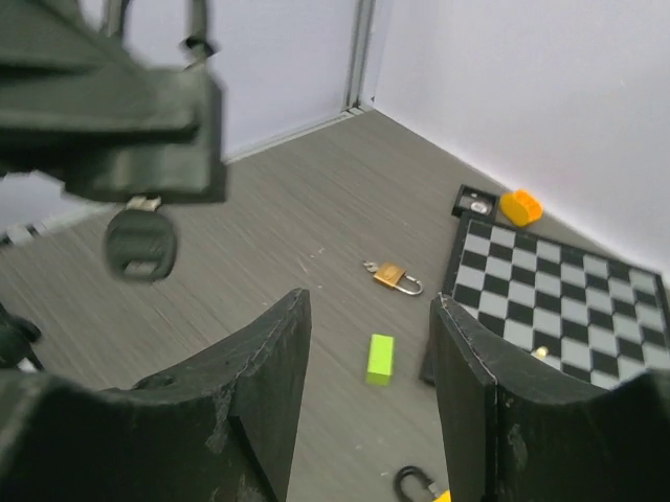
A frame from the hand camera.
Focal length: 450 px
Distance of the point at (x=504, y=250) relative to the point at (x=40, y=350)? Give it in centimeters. Roughly 58.2cm
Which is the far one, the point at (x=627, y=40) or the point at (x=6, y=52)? The point at (x=627, y=40)
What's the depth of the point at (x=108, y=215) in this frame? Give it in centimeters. Roughly 64.5cm
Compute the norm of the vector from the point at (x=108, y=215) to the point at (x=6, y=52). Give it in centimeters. Roughly 52.3cm
